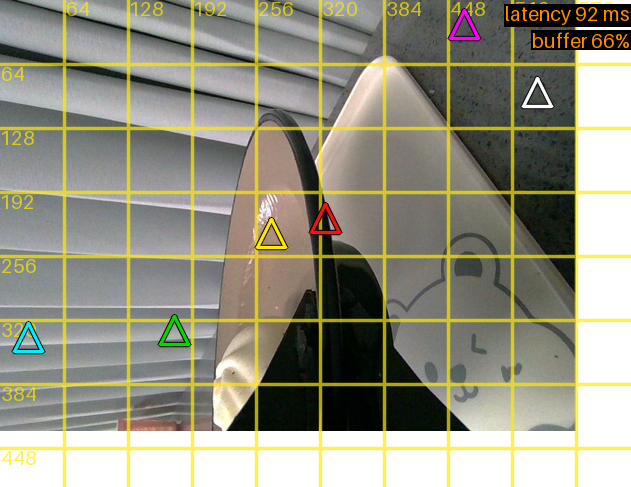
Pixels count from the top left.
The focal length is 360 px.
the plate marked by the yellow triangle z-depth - 20 cm
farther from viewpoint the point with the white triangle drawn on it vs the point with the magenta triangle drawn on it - The point with the magenta triangle drawn on it
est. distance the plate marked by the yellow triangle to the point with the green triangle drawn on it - 60 cm
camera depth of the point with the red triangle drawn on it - 9 cm
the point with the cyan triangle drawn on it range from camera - 64 cm
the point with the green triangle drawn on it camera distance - 71 cm
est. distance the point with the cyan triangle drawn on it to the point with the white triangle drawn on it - 80 cm
